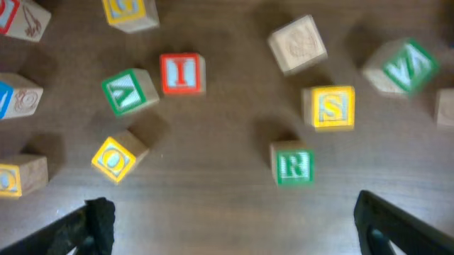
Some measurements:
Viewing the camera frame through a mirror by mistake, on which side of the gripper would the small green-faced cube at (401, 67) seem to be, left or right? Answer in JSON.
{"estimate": "left"}
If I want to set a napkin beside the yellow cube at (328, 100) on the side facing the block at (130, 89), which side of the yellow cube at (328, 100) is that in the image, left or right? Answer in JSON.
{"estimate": "left"}
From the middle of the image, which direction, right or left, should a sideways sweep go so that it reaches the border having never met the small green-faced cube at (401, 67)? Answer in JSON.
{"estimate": "left"}
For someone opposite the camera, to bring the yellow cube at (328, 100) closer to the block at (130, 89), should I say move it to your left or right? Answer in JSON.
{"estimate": "right"}
